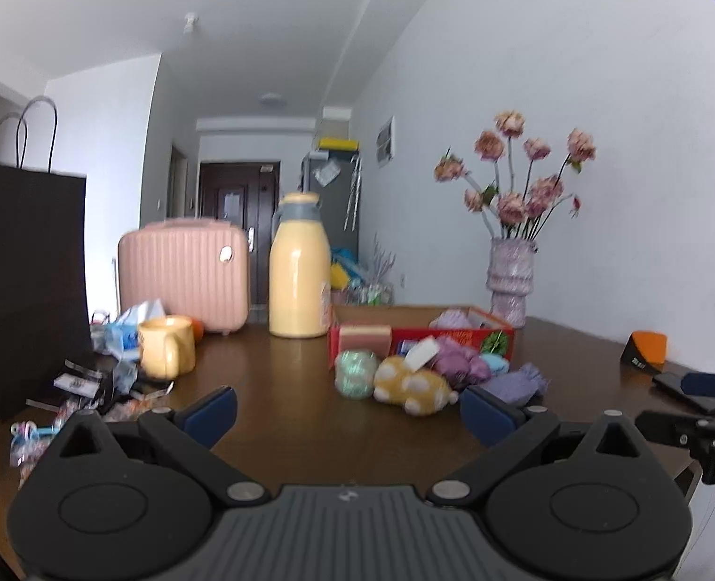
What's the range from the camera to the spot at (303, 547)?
0.042 metres.
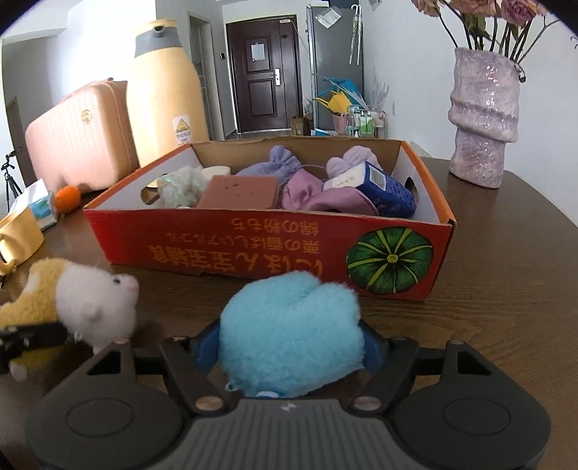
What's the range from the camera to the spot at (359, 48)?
2.096 metres.
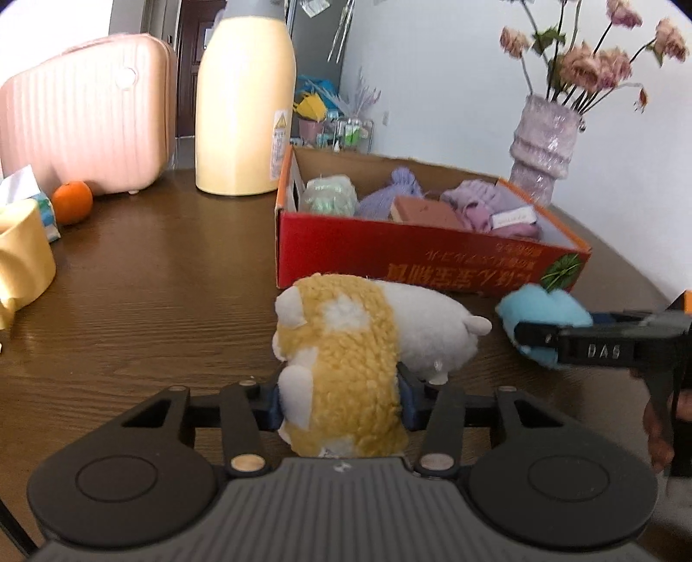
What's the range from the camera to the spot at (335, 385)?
0.108 metres.
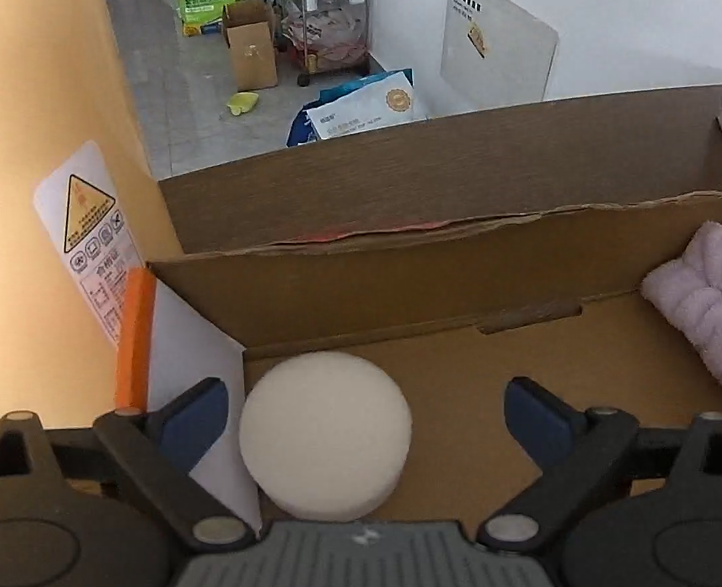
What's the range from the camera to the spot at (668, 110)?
0.375 metres.
